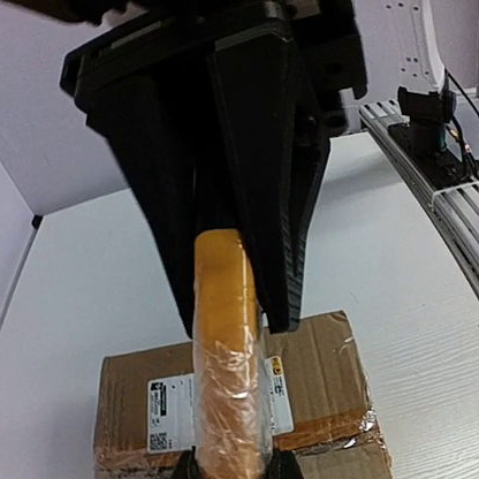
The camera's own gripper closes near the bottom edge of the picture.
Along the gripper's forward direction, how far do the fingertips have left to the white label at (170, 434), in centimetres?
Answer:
16.6 cm.
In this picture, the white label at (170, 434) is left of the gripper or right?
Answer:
Should be left.
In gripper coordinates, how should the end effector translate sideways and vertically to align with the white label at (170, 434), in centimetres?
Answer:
Shift 6.0 cm to the left and 18.0 cm down.
